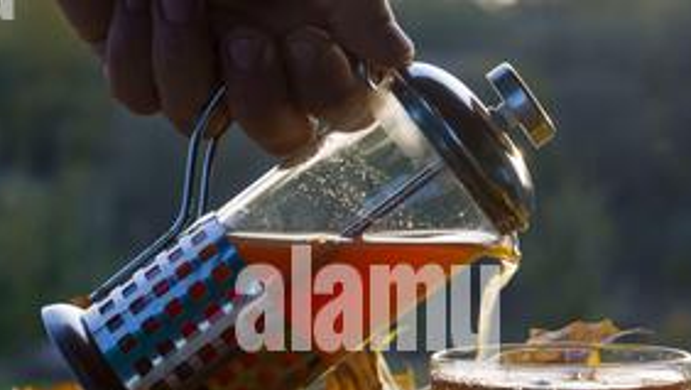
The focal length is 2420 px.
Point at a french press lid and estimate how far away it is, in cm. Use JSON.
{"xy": [481, 136], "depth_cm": 85.4}
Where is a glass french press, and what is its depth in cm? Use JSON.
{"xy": [307, 202], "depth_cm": 92.1}
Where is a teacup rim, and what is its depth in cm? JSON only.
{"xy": [574, 347], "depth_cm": 87.2}
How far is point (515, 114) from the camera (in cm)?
86.8
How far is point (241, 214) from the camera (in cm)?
91.1
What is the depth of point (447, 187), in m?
0.883
